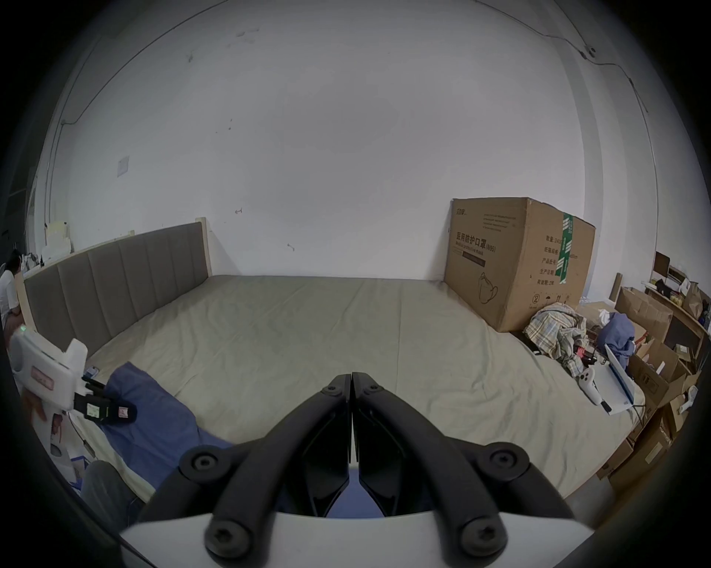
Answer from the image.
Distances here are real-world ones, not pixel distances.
Let me check the distance from the spot at (192, 218) to the spot at (214, 173). Tell me briefly.
Answer:
About 339 mm apart.
Less than 3000 mm from the camera: is that where the spot at (192, 218) is? Yes or no?
Answer:
Yes
Are the camera and the spot at (447, 212) more than 2700 mm apart? Yes or no?
Answer:
No
